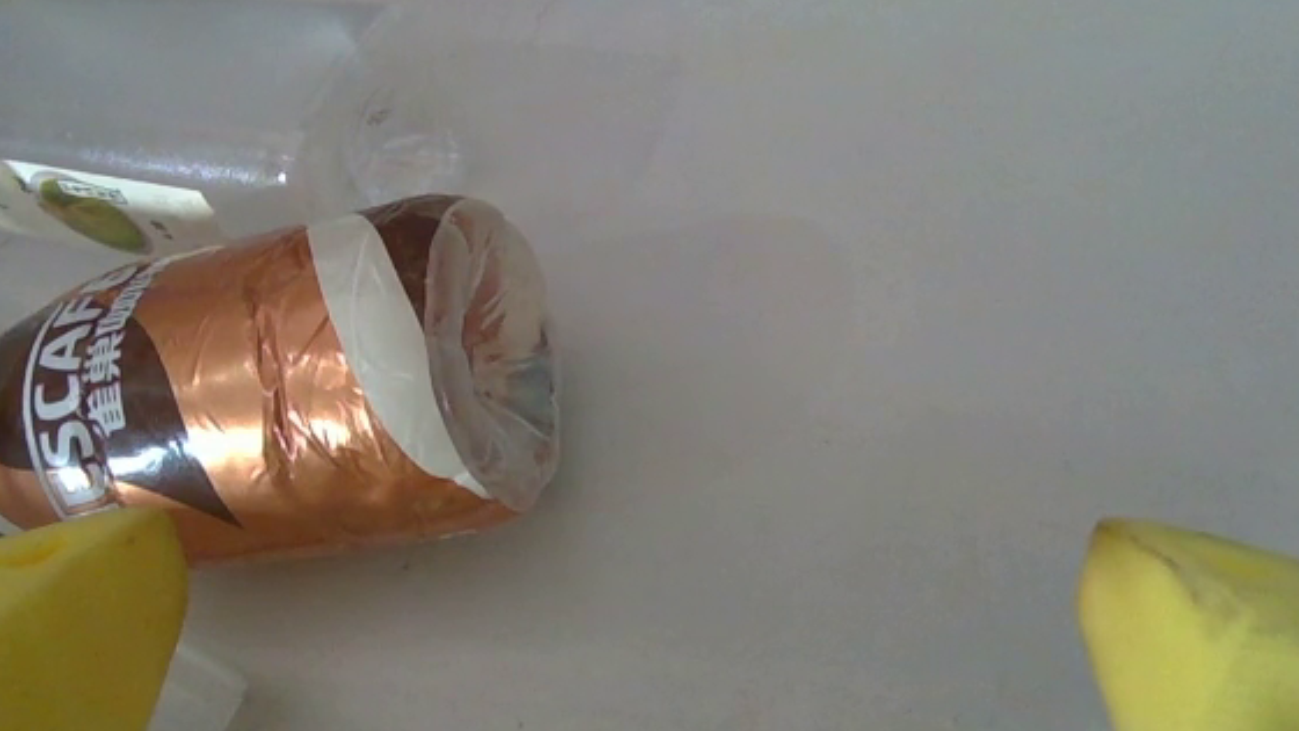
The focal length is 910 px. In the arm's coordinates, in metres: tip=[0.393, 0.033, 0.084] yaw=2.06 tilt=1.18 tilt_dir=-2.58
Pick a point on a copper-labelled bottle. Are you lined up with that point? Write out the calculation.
Copper-labelled bottle: at (254, 409)
Going straight down, the gripper lands at: (703, 720)
Offset right in the picture ≈ -0.059 m
Offset up in the picture ≈ 0.031 m
Picture right, in the arm's axes = (cos(yaw), sin(yaw)) = (cos(2.06), sin(2.06)) = (-0.470, 0.883)
Picture up, in the arm's axes = (-sin(yaw), cos(yaw)) = (-0.883, -0.470)
Move = offset right × picture right + offset up × picture up = -0.059 × (-0.470, 0.883) + 0.031 × (-0.883, -0.470) = (0.000, -0.067) m
Target = tip + move = (0.393, 0.033) + (0.000, -0.067) = (0.393, -0.034) m
Length of the move = √(0.000² + (-0.067)²) = 0.067 m
Lined up (within 0.02 m)? 0.067 ≥ 0.02, so no
